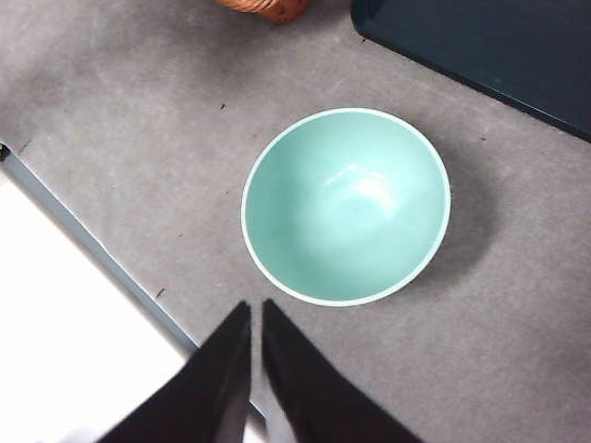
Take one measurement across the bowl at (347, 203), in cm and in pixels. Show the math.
Physical size ≈ 12.2 cm
Opposite edges: (241, 207), (450, 207)
Size in the image = 450 - 241 = 209 px
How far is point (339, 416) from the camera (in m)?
0.073
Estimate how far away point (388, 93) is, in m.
0.352
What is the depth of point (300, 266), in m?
0.312
